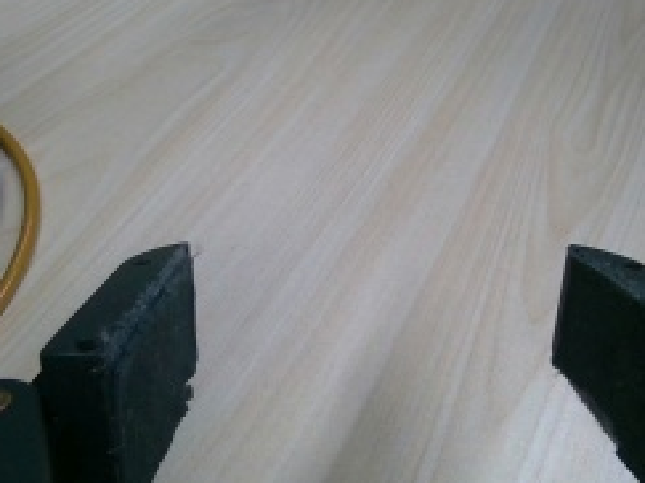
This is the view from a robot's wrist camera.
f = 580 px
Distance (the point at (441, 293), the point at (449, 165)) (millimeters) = 64
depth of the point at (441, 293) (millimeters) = 200
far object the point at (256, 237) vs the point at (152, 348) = point at (256, 237)
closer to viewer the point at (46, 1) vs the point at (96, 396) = point at (96, 396)
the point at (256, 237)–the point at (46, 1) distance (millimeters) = 182
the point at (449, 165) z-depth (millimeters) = 239
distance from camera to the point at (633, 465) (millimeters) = 80
